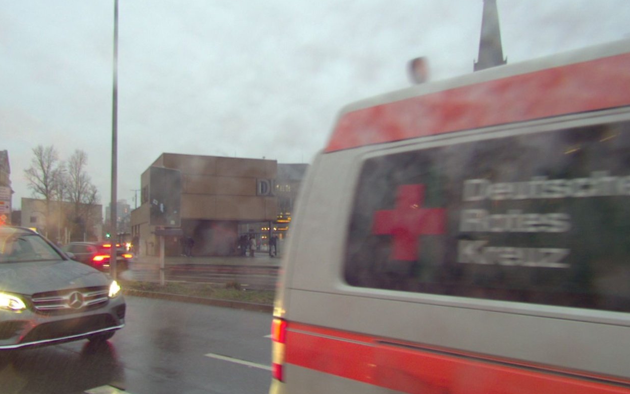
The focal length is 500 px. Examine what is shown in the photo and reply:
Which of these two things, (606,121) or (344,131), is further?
(344,131)

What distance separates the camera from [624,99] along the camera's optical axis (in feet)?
5.39

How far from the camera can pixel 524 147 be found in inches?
67.8

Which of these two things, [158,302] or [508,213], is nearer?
[508,213]

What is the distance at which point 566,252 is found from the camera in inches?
61.4

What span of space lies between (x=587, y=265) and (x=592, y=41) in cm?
71

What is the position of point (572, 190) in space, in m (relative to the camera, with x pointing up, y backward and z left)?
(0.01, -1.60, -0.76)

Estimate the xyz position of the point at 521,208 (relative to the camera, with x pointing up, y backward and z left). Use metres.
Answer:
(-0.03, -1.54, -0.59)

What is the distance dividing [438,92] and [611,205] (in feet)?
2.26

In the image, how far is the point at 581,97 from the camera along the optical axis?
1702 millimetres

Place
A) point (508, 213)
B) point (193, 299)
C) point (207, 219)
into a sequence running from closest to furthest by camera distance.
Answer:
point (508, 213)
point (193, 299)
point (207, 219)

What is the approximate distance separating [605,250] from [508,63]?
2.39ft

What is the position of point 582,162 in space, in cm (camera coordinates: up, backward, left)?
(9, -147, -72)

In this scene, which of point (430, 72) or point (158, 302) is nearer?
point (430, 72)

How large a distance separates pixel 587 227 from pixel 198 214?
120ft

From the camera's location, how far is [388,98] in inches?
86.4

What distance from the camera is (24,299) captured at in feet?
16.9

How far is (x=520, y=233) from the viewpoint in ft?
5.01

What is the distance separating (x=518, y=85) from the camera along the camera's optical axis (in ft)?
5.98

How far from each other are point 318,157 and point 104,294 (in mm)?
4590

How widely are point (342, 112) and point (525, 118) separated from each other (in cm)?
83

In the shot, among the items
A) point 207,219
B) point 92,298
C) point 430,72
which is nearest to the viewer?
point 430,72

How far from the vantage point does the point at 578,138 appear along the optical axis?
165 cm
